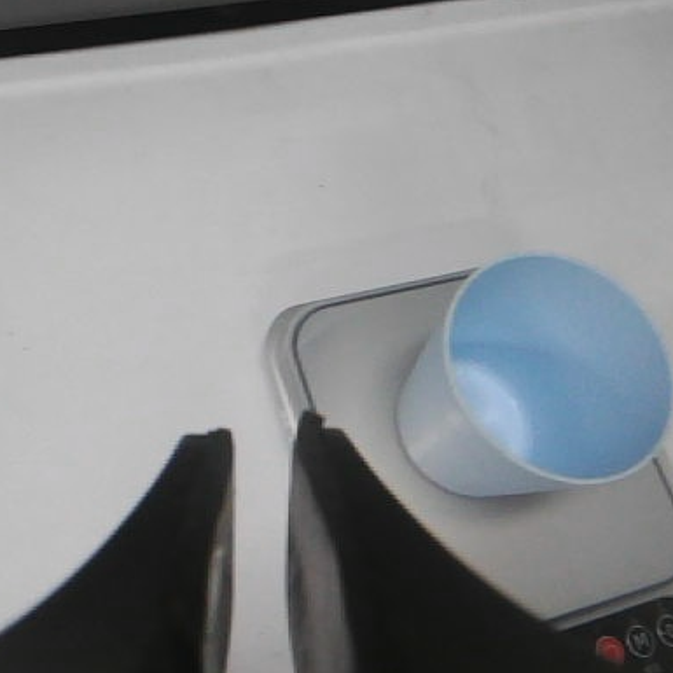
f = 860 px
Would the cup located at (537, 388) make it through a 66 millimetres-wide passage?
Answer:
no
